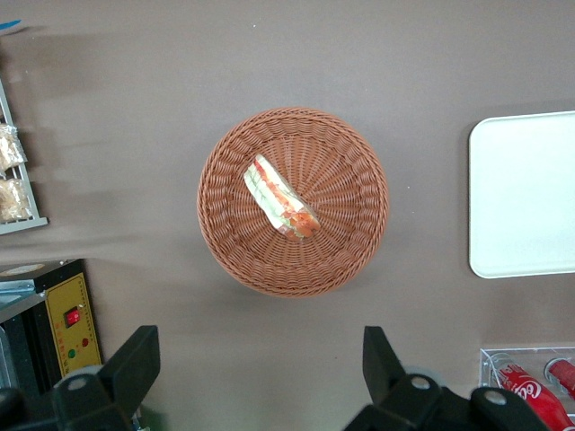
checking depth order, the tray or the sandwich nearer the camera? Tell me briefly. Going with the sandwich.
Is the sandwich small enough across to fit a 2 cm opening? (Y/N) N
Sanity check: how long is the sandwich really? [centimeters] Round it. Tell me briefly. Estimated 14 cm.
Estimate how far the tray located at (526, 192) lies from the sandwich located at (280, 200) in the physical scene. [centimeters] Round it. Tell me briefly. Approximately 41 cm.
